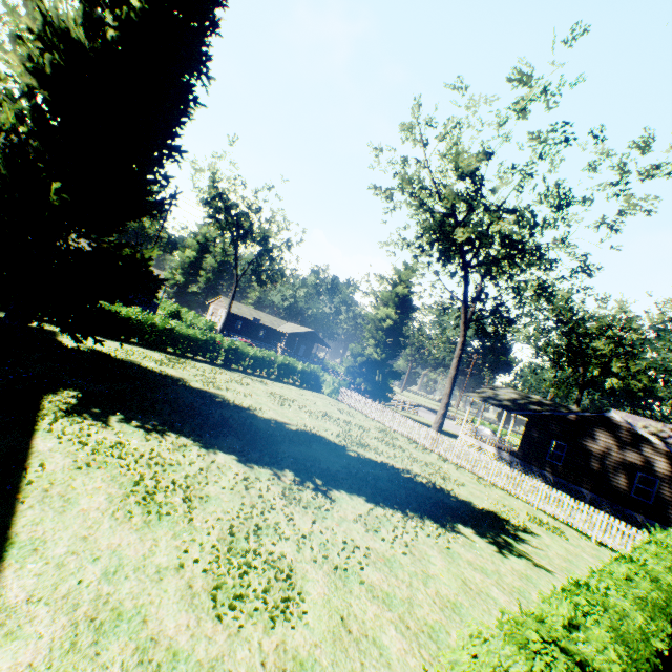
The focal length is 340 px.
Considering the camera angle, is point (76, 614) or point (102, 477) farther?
point (102, 477)

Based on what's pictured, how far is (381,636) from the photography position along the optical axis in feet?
17.7

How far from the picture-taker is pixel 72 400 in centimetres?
1001

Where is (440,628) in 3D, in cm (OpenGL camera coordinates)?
(189, -529, -608)

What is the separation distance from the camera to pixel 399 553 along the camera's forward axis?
8.12 metres

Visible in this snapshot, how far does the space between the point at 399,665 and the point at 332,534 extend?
10.0 ft

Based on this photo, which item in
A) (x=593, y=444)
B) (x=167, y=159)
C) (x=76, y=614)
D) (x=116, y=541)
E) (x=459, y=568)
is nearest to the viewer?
(x=76, y=614)

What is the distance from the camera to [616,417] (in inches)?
898

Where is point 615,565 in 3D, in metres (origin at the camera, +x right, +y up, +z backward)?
(5.91, -4.85, -7.10)

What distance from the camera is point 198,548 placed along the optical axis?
19.2 feet

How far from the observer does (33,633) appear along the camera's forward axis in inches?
145

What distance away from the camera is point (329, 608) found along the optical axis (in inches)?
220

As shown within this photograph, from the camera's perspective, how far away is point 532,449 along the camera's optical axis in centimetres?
2628

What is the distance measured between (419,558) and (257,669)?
5256 millimetres

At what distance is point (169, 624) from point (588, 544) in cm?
1750

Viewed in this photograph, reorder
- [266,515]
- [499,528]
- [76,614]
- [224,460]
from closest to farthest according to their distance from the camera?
[76,614], [266,515], [224,460], [499,528]

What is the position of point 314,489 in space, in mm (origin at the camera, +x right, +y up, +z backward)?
(-638, -4560, -9961)

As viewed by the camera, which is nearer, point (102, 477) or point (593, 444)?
point (102, 477)

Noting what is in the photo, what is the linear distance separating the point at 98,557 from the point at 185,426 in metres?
6.18

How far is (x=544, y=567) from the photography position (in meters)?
10.4

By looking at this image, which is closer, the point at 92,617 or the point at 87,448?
the point at 92,617

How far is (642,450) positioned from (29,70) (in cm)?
3606

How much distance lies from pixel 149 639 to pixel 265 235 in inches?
1728
